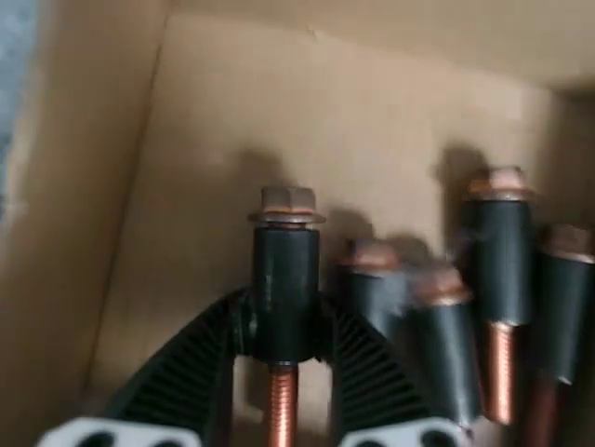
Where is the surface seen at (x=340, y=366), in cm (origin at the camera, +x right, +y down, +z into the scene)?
(0.7, 3.1, 9.2)

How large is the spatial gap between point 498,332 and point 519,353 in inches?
0.61

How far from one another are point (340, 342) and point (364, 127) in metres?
0.066

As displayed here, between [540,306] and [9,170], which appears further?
[540,306]

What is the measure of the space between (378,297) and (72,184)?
0.265 ft

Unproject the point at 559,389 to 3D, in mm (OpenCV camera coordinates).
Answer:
(71, 47, 119)

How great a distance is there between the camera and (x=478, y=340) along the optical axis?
4.85 inches

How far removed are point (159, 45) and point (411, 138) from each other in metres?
0.082

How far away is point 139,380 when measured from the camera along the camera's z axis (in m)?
0.086

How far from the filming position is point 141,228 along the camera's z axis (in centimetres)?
12.9

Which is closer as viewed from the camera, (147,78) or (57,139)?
(57,139)

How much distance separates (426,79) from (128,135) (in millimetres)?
91

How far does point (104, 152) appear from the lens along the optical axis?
0.112 meters

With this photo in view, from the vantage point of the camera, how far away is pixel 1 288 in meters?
0.085

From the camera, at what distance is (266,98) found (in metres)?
0.130

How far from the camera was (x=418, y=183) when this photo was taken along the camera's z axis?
130 millimetres

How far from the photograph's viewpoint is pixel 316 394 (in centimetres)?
12.8

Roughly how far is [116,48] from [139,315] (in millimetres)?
75

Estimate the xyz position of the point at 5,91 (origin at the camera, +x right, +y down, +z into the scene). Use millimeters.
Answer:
(-95, -41, 131)

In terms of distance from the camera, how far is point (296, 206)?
10.0cm

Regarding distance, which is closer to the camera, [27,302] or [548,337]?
[27,302]
